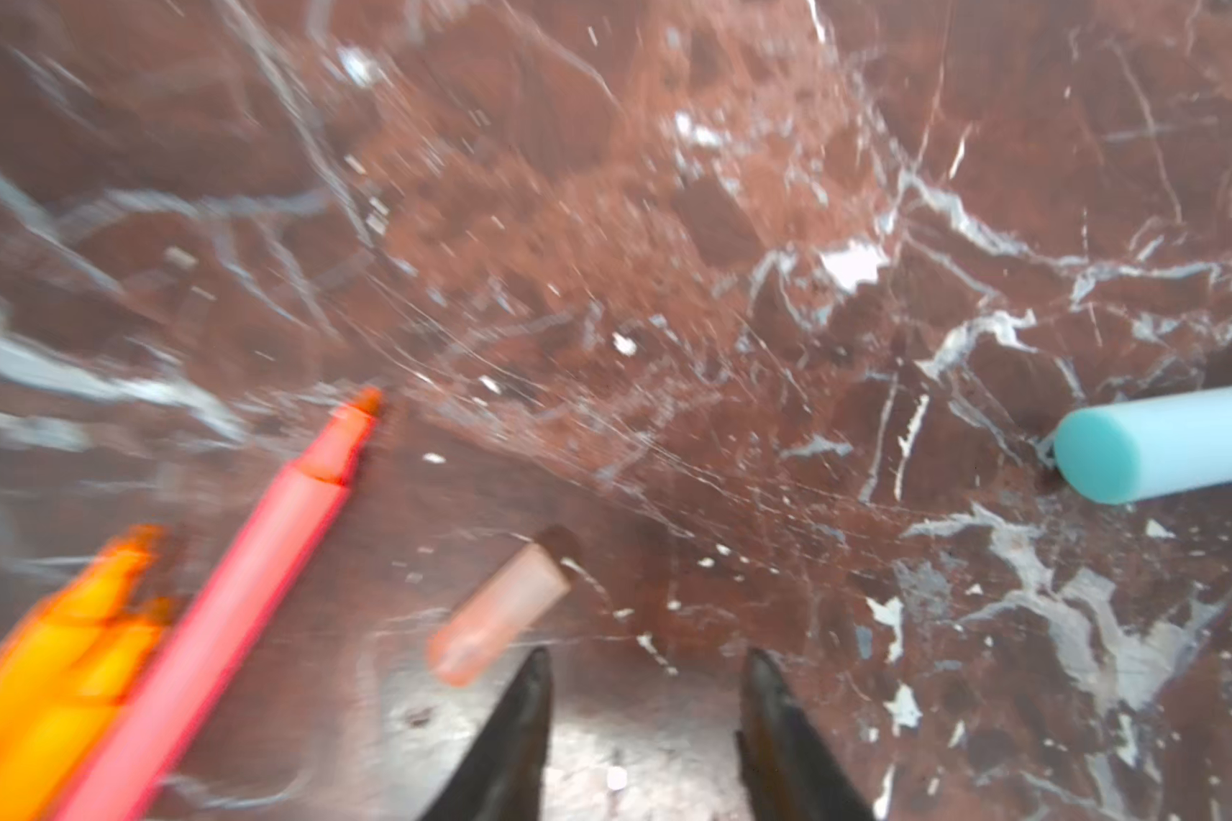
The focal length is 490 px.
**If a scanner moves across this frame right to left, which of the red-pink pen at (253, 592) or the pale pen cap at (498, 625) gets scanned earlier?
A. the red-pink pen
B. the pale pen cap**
B

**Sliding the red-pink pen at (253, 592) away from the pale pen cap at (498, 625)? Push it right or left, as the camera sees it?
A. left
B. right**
A

